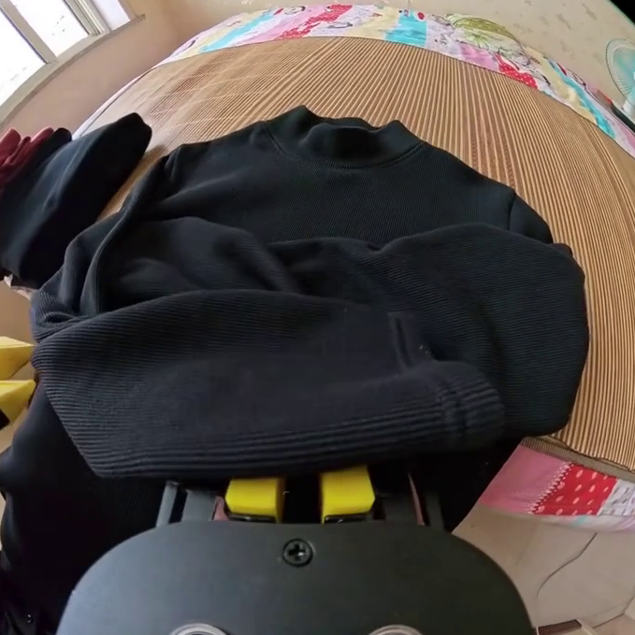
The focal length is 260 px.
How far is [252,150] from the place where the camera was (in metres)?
0.27

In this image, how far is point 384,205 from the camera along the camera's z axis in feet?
0.74

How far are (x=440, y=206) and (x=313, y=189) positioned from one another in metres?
0.12

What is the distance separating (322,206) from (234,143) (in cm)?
17.0

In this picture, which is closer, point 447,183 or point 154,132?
point 447,183

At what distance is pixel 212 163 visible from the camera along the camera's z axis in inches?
10.65

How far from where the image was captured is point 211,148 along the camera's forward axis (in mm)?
286

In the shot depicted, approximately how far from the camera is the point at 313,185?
237mm

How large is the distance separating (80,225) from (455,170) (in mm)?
504

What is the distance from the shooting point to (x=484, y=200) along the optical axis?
0.722 ft

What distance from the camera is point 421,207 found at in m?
0.22

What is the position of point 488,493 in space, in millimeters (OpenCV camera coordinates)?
(157, 148, 170)

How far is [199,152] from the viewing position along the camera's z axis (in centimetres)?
28.2

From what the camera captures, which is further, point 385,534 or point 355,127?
point 355,127

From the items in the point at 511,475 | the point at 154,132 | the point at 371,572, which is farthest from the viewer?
the point at 154,132

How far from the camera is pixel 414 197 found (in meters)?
0.23

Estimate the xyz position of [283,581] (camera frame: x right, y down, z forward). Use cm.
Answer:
(-0.5, 4.9, 3.3)

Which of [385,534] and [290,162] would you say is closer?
[385,534]

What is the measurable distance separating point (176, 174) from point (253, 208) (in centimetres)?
13.2

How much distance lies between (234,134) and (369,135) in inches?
6.81

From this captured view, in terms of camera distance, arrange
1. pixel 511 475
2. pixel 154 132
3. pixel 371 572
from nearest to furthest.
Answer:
pixel 371 572, pixel 511 475, pixel 154 132

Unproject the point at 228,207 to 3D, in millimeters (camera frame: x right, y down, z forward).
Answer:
(-82, -107, 232)

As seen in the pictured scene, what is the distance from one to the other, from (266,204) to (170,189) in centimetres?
12.7
